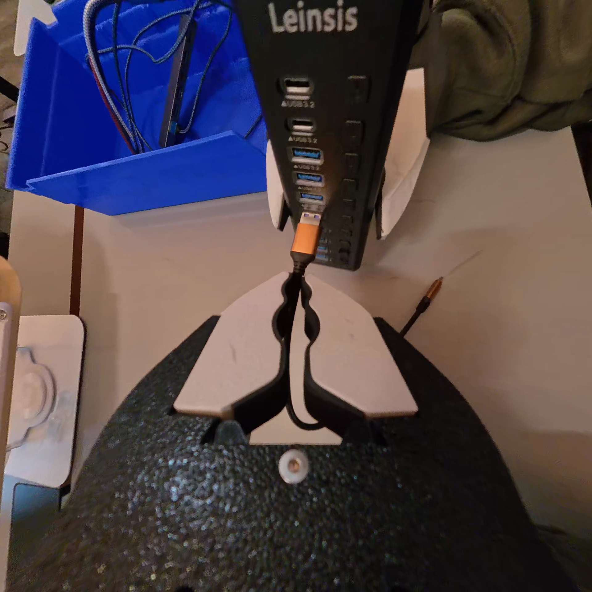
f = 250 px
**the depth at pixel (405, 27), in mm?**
62 millimetres

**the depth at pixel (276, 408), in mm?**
75 millimetres

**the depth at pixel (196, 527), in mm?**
41 millimetres

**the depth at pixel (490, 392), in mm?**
206 millimetres

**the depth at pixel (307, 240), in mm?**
135 millimetres

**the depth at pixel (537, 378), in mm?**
198 millimetres

